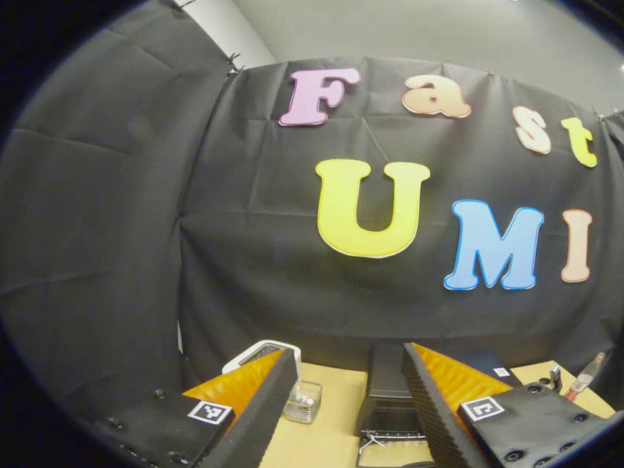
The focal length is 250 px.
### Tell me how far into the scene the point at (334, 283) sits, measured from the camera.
The point at (334, 283) sits about 72.4 centimeters away.

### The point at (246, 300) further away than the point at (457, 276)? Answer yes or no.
Yes.

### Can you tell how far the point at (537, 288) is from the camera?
Approximately 54.3 centimeters.

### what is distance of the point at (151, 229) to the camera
It's 67.3 centimeters away.

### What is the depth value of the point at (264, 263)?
Around 78.0 centimeters.

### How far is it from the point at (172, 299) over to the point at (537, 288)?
Somewhere around 129.4 centimeters.

